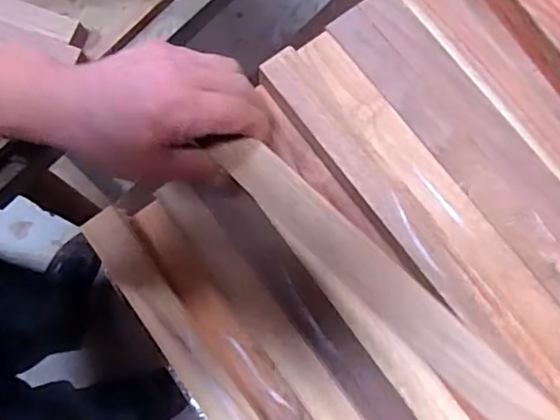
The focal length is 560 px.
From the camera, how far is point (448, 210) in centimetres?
40.2

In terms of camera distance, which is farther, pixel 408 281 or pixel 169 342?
pixel 169 342

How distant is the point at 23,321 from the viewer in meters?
1.18

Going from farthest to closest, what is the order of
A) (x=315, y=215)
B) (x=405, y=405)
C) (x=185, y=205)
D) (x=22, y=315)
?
1. (x=22, y=315)
2. (x=185, y=205)
3. (x=405, y=405)
4. (x=315, y=215)

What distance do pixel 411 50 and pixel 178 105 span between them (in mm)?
195

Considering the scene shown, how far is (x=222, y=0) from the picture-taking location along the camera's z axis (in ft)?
2.21

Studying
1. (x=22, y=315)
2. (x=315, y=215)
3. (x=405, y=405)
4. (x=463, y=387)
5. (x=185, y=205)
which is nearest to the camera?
(x=463, y=387)

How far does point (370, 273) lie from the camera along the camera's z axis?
0.34m

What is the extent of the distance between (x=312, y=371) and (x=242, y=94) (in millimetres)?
220

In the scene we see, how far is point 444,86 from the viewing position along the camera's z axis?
1.376ft

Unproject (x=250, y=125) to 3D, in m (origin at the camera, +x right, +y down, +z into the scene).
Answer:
(-0.019, -0.054, 0.352)

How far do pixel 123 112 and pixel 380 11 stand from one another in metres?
0.22

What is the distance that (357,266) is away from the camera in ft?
1.14

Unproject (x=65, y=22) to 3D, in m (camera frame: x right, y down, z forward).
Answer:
(-0.227, -0.199, 0.579)

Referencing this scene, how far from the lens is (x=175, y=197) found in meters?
0.46

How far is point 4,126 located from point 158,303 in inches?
6.58

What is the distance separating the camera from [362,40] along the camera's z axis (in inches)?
16.70

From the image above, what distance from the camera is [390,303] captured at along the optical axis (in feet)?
1.11

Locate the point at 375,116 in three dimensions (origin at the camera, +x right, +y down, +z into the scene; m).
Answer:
(0.070, -0.068, 0.414)

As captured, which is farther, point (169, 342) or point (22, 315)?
point (22, 315)

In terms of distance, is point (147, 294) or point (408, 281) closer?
point (408, 281)

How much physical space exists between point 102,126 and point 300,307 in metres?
0.20

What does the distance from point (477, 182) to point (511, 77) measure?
8.5cm
